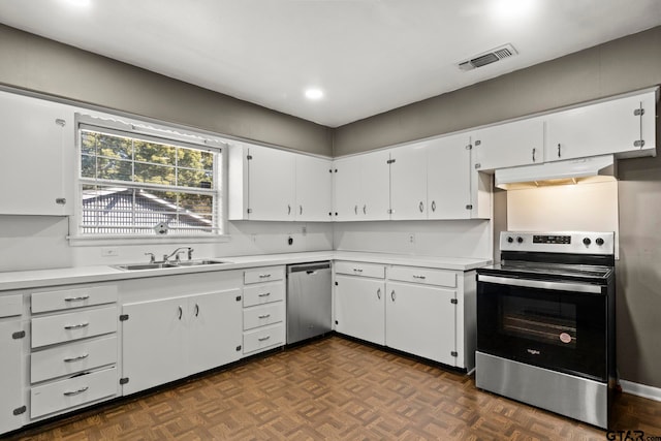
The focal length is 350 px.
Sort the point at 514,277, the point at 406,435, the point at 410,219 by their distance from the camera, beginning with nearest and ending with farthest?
the point at 406,435, the point at 514,277, the point at 410,219

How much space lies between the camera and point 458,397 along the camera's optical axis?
2654 mm

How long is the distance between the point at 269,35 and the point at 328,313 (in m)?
2.86

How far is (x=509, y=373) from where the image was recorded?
2.63m

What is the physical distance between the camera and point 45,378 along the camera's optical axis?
2240mm

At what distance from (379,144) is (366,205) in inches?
30.1

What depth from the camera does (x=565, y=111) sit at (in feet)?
9.34

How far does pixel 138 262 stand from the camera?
320cm

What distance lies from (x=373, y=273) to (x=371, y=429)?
1678 mm

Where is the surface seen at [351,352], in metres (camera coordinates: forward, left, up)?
(3.57, -0.21, -1.34)

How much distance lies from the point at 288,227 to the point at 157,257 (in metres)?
1.63

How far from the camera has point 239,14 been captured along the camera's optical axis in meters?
2.34

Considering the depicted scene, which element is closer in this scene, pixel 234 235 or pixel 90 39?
pixel 90 39

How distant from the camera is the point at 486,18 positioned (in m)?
2.36

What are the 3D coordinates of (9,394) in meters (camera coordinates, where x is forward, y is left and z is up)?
(2.12, 1.92, -1.04)

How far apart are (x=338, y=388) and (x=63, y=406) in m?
1.86

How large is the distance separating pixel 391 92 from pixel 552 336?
2.61 meters

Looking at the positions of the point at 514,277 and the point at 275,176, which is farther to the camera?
the point at 275,176

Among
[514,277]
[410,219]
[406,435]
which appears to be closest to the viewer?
[406,435]

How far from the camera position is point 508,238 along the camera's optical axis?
10.3 feet

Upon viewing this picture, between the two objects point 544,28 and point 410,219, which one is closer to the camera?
point 544,28

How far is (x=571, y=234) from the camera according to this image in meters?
2.83

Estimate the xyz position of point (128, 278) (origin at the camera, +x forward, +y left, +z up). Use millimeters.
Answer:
(2590, 1481, -424)
